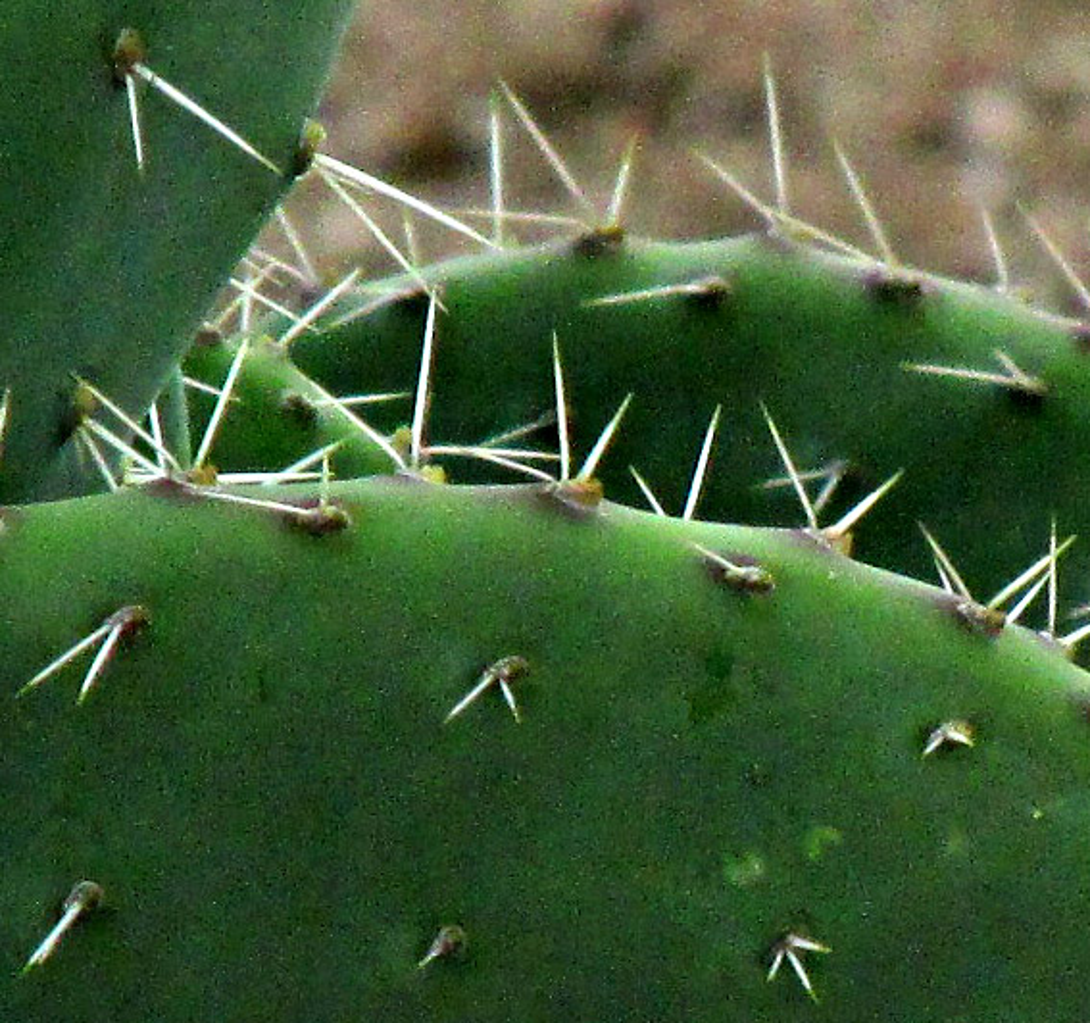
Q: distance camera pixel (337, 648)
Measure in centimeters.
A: 53.4
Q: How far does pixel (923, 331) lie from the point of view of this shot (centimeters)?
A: 68.8
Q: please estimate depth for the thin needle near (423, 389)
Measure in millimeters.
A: 609
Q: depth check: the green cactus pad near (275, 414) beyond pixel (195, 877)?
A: Yes
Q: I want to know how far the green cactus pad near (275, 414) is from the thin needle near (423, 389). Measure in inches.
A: 3.1
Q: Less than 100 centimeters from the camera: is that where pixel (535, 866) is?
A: Yes
